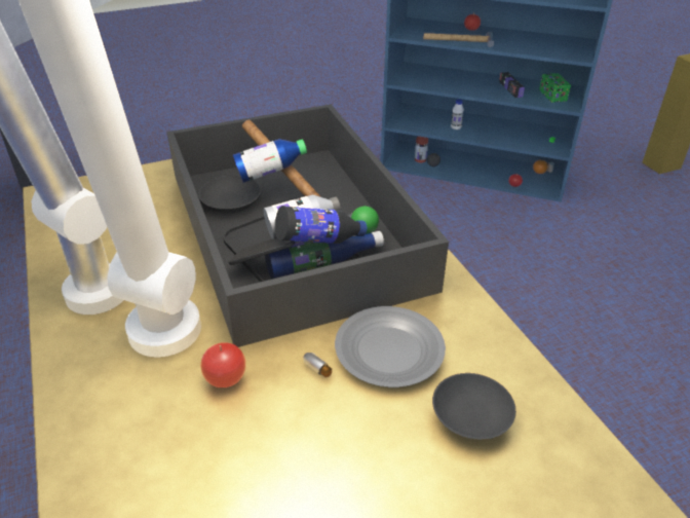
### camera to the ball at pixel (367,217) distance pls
49.4 inches

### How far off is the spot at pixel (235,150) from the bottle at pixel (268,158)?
9.6 inches

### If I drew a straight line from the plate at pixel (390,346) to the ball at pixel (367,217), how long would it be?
11.2 inches

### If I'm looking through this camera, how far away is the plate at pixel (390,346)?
43.1 inches

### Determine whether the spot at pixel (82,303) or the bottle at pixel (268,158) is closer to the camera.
the spot at pixel (82,303)

